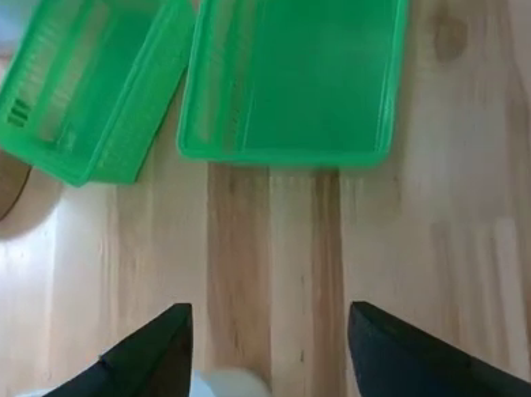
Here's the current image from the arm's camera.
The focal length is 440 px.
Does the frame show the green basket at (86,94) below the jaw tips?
No.
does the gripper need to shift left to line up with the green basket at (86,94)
Yes.
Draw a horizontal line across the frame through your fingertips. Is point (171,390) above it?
No.
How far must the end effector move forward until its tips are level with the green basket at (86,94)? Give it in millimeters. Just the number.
282
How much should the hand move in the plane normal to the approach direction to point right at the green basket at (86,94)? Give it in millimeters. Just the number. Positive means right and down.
[-133, -51]
